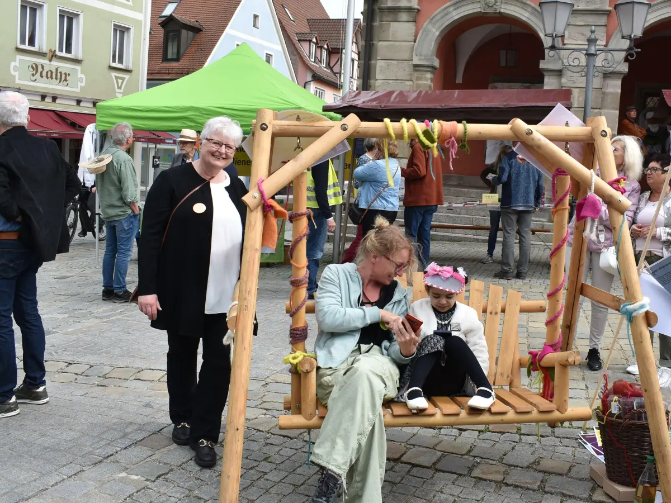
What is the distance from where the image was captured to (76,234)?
1512cm

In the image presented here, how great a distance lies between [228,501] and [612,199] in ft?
7.23

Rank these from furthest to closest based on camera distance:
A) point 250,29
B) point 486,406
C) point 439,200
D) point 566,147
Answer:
point 250,29, point 439,200, point 566,147, point 486,406

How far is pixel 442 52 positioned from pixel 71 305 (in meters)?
11.6

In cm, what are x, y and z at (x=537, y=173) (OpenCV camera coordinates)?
(262, -101, 1021)

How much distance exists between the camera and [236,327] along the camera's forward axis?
3.57 meters

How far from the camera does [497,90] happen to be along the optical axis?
413 inches

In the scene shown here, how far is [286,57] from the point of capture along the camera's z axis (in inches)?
1733

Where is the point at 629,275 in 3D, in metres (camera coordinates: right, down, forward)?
(1.36, 0.11, 3.61)

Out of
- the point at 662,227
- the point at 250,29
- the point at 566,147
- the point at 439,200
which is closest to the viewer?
the point at 566,147

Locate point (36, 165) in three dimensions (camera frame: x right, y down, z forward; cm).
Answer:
(-179, -51, 487)

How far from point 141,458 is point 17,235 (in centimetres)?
157

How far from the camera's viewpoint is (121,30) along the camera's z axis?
3014 cm

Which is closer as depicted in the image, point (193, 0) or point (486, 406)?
point (486, 406)

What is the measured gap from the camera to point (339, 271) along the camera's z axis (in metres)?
4.01

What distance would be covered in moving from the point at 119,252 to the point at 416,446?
17.0 ft

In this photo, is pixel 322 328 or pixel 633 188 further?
pixel 633 188

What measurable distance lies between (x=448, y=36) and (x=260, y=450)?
1423 cm

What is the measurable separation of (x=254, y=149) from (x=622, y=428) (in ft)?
7.06

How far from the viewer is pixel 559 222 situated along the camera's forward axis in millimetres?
4345

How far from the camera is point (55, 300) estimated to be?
8446 mm

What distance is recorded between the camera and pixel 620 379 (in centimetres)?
574

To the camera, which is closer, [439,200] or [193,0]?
[439,200]
